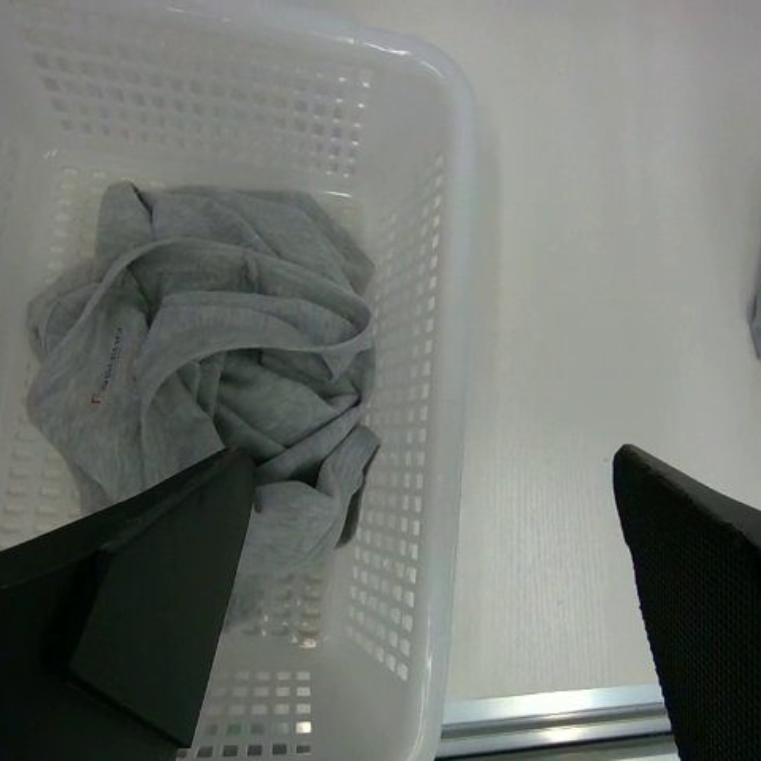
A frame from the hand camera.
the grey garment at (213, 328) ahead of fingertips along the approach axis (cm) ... 11
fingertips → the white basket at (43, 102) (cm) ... 31
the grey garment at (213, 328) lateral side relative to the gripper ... left
